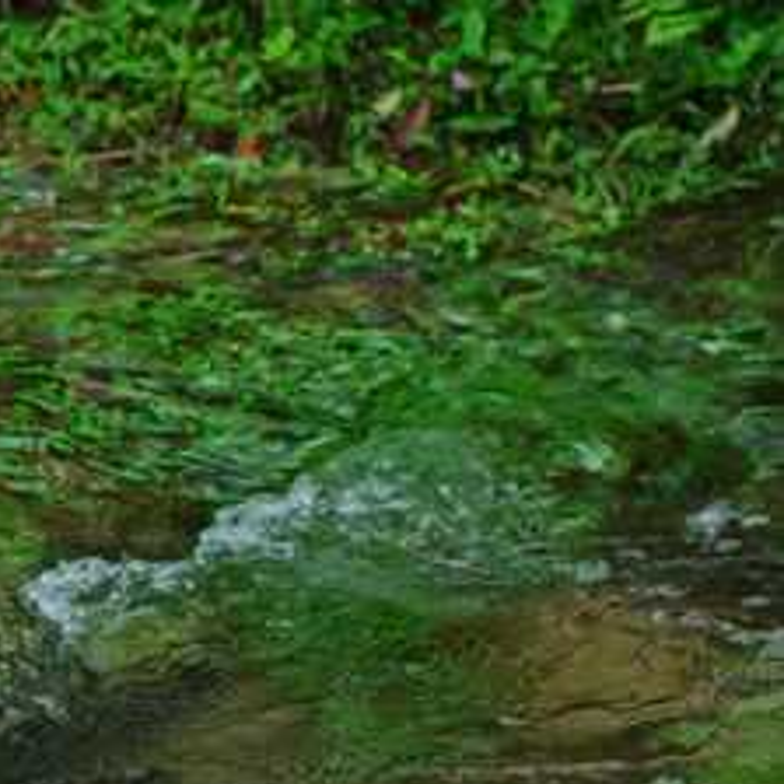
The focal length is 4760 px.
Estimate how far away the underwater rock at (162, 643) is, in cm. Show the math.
Endpoints: (84, 663), (226, 645)
Physical size ≈ 27.9 cm
Size in pixels = √((226 − 84)² + (663 − 645)²) = 143 px
Depth = focal length × physical size ÷ size in pixels = 4760 × 27.9 ÷ 143 = 928.7 cm
